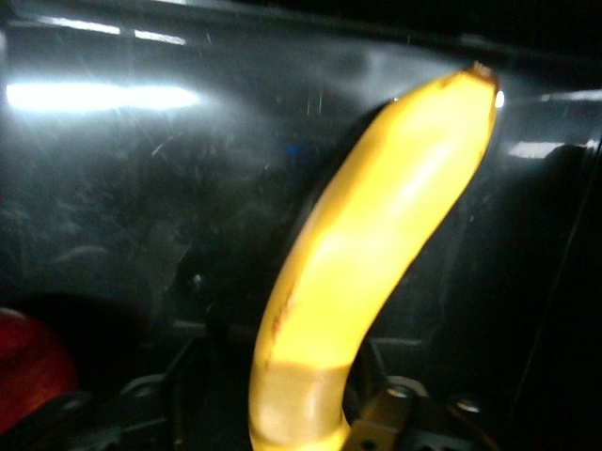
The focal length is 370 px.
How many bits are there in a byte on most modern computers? Eight bits
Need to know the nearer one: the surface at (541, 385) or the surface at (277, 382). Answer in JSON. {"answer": "surface at (277, 382)"}
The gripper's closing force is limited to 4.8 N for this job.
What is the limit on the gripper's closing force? 4.8 N
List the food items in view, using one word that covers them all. Fruit
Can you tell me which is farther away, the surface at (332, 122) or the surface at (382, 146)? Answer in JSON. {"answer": "surface at (332, 122)"}
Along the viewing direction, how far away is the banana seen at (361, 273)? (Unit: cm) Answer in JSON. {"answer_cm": 11}
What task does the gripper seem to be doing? Picking up a banana
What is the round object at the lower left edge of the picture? It looks like a red apple.
